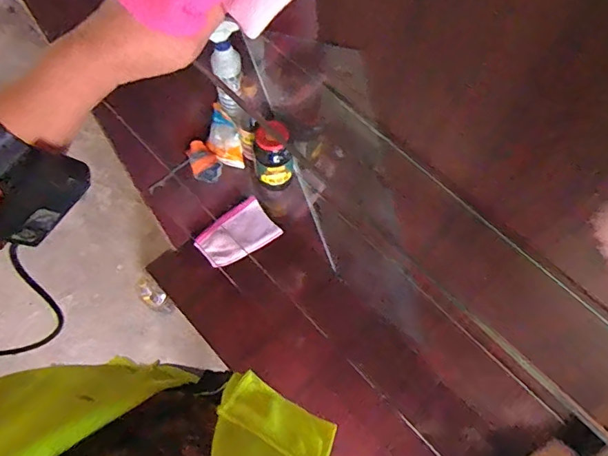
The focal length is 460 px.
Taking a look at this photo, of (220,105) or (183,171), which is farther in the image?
(183,171)

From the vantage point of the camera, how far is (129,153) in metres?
1.021

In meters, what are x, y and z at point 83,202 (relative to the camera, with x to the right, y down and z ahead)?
(-1.123, -0.128, 2.368)

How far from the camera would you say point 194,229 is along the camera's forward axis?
1432 millimetres

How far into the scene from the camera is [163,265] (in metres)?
1.423

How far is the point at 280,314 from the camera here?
1326 mm

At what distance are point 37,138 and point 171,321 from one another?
1.828 meters

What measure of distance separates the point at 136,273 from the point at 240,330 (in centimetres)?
97.8

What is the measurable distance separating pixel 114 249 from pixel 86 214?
0.308 m

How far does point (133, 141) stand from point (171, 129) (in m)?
0.088

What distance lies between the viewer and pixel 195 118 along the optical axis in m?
1.054

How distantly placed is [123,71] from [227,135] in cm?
77.7

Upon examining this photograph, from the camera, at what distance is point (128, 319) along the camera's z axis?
2.038 meters

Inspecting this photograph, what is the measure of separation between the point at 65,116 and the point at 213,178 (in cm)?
76.7

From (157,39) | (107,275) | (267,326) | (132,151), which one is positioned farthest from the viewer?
(107,275)

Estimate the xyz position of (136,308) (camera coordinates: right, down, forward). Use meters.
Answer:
(-0.744, 0.359, 2.059)

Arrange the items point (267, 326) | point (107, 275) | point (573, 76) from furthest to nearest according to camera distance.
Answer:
point (107, 275), point (267, 326), point (573, 76)

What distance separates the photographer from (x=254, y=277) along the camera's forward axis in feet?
4.550

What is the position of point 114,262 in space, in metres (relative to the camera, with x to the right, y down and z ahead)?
(-0.894, 0.161, 2.195)

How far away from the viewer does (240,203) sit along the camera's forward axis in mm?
1462

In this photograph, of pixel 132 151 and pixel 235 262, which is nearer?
pixel 132 151

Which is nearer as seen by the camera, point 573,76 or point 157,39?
point 157,39

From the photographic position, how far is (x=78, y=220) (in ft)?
7.781
